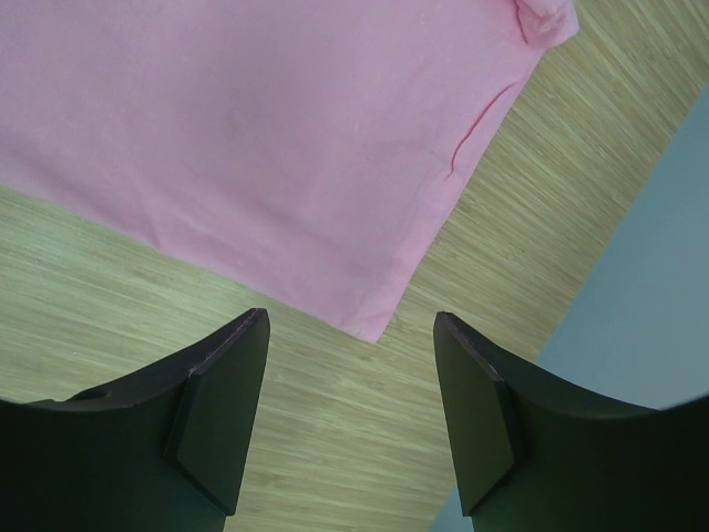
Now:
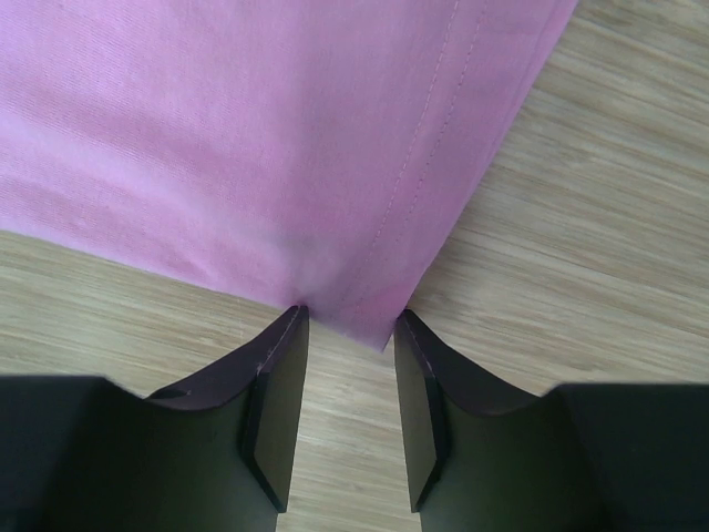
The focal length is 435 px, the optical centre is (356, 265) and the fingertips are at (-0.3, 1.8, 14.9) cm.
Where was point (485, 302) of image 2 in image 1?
[413, 320]
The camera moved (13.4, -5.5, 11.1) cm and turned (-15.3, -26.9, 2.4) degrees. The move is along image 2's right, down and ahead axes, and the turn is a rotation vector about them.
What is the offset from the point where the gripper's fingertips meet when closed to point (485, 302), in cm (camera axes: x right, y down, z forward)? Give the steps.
In image 1: (413, 320)
Lens distortion: small
Without the rotation = (413, 320) rotated by (15.3, 26.9, -2.4) degrees = (656, 192)
Disparity in x = 656 − 485 = 171 px
Pixels from centre = 656 − 356 = 300 px
Depth = (focal length × move right − pixels from centre × move ahead) ÷ disparity = (435 × 13.4 − 300 × 11.1) ÷ 171 = (5829 − 3330) ÷ 171 = 2499 ÷ 171 = 14.6 cm
Right of the camera = (x − centre x) × depth ÷ focal length = (485 − 356) × 14.6 ÷ 435 = 4.3 cm
Down from the camera = (y − centre y) × depth ÷ focal length = (302 − 265) × 14.6 ÷ 435 = 1.2 cm
Offset = (right, down, depth) − fingertips = (4.3, 1.2, 14.6) − (-0.3, 1.8, 14.9) = (4.6, -0.6, -0.3) cm
Is that point where the fingertips would close? maybe
